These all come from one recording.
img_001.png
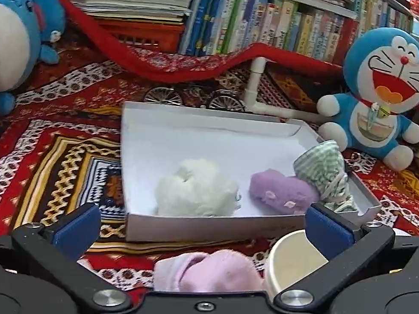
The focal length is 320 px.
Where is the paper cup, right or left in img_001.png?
right
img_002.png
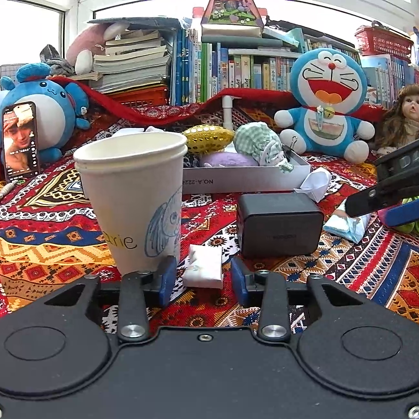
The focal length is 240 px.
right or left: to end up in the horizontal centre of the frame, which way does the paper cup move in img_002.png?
right
